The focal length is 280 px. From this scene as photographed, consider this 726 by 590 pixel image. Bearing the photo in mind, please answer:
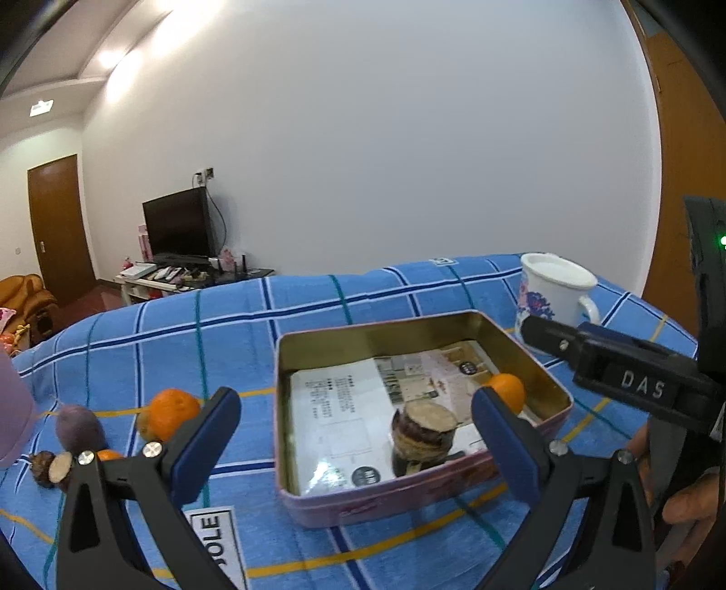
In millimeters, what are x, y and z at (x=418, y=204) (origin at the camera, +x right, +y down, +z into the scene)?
(279, -475, 1152)

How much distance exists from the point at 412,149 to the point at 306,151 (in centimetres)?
52.4

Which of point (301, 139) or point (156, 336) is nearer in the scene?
point (156, 336)

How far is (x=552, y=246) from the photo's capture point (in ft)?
3.270

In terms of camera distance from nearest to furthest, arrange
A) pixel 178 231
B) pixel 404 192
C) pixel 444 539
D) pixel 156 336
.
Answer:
pixel 444 539, pixel 156 336, pixel 404 192, pixel 178 231

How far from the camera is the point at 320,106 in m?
1.072

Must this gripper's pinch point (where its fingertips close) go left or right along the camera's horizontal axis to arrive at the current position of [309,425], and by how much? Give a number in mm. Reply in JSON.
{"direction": "left", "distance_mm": 36}

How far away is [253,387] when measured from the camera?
0.791ft

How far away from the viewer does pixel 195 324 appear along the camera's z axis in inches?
10.11

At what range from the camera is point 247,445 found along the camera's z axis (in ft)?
0.603

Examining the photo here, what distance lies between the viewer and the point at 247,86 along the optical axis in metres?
1.103

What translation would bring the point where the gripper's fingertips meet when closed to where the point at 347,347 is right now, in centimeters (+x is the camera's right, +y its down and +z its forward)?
(-0.7, 0.0, 12.7)

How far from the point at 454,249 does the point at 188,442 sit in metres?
1.261

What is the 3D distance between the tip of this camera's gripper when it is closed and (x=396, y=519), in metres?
0.097

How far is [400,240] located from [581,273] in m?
1.047

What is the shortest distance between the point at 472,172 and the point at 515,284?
2.908 ft

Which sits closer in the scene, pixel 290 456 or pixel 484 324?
pixel 290 456

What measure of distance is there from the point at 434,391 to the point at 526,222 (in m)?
1.122

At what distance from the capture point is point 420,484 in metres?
0.123

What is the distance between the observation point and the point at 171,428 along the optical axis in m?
0.159

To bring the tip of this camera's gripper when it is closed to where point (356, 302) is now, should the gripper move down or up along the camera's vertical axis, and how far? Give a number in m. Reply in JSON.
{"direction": "up", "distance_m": 0.043}

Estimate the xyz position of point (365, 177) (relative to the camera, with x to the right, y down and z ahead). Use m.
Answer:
(0.043, -0.612, 1.176)

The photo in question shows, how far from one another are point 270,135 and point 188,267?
986mm

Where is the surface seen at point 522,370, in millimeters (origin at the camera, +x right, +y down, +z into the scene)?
(146, 52, 207)

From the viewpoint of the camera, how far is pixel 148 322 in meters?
0.245

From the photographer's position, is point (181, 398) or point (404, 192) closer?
point (181, 398)

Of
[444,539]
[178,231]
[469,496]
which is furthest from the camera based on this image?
[178,231]
